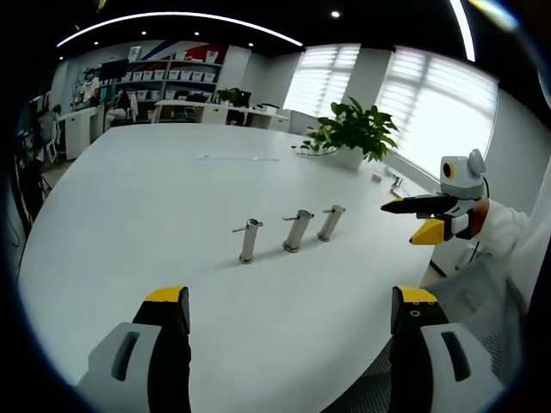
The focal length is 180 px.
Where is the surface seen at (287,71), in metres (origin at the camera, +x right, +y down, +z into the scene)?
(0.000, -3.549, 3.707)

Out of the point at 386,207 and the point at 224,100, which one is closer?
the point at 386,207

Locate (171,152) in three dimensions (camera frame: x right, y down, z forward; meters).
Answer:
(-0.350, -0.173, 0.450)

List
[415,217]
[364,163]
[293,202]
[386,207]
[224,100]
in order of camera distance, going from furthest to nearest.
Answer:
[224,100] → [364,163] → [415,217] → [293,202] → [386,207]

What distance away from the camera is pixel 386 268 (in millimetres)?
297

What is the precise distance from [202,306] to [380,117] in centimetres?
93.1

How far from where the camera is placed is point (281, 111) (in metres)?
3.908

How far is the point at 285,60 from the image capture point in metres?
3.721

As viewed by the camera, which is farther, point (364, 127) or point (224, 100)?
point (224, 100)

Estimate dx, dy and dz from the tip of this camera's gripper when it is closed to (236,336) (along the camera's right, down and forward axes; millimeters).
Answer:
(-54, 66, 27)

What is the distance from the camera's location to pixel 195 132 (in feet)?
2.257

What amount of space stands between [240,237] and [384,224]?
1.260 feet

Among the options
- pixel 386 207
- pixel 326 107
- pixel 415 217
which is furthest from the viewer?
pixel 326 107

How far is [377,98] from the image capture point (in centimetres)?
211.4

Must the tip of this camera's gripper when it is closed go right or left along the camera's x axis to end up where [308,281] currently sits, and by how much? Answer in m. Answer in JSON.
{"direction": "right", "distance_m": 0.024}

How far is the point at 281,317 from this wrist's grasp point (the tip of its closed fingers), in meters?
0.086

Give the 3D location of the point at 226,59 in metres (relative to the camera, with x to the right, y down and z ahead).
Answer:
(-1.705, -4.195, 3.589)

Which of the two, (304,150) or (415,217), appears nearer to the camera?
(415,217)

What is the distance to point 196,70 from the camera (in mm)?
3296

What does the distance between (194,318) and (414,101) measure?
113.90 inches

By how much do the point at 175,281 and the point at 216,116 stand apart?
2.877 metres

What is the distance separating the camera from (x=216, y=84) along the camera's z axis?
381.4cm

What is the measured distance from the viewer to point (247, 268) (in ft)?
0.726

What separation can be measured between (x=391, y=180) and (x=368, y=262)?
100.3 centimetres

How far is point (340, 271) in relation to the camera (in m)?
0.263

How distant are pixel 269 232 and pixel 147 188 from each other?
0.859 ft

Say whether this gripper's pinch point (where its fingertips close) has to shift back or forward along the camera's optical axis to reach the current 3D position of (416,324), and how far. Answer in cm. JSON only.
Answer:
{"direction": "back", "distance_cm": 5.8}
